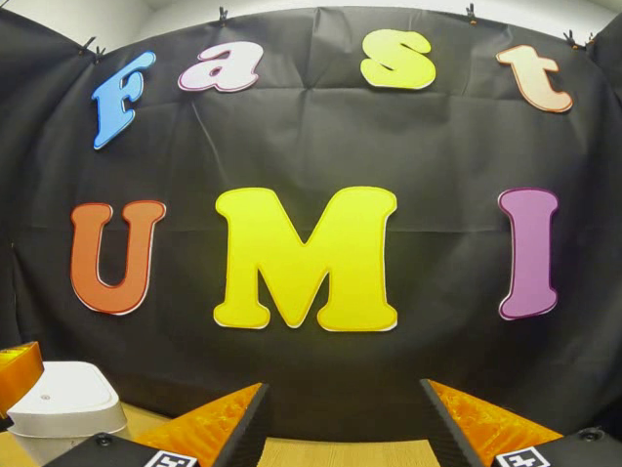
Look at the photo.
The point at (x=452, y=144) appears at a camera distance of 22 inches.
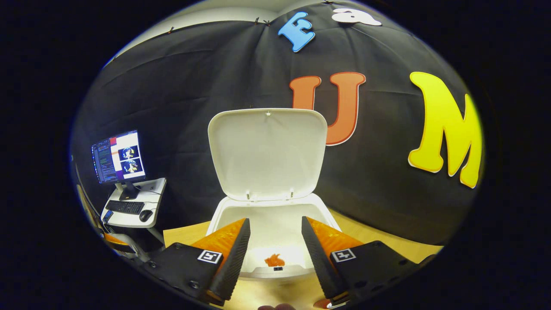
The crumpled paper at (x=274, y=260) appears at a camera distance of 13 inches.
